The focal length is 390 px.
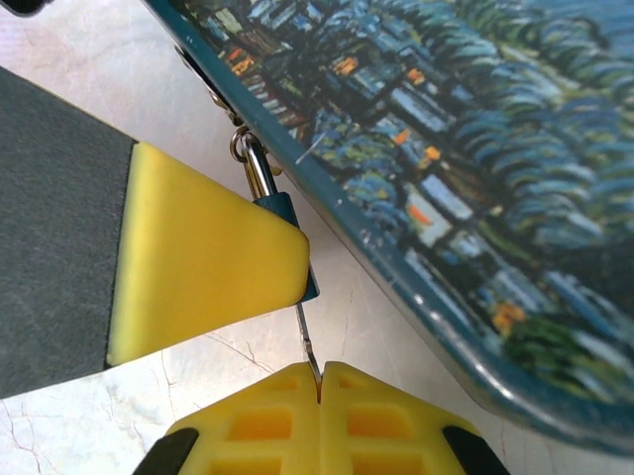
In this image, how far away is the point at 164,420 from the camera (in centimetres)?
14.9

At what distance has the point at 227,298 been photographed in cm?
7.1

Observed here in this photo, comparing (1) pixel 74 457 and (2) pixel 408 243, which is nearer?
(2) pixel 408 243

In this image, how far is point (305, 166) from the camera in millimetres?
63

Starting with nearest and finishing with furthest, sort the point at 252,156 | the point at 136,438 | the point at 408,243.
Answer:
1. the point at 408,243
2. the point at 252,156
3. the point at 136,438

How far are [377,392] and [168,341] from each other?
0.040 metres

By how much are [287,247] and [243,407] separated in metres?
0.032

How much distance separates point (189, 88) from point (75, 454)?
182mm

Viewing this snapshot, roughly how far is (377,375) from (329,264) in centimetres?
4.1

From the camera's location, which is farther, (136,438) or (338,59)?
(136,438)

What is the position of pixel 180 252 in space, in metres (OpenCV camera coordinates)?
(-0.022, 0.002, 0.064)

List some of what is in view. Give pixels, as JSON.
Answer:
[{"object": "key", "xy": [304, 336]}]

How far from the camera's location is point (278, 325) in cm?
14.2

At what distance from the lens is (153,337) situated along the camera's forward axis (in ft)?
0.202

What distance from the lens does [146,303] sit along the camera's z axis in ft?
0.198

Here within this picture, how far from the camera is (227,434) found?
63mm

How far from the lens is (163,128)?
0.684 feet

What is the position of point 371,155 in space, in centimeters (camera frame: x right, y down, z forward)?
(0.8, -1.2, 5.4)
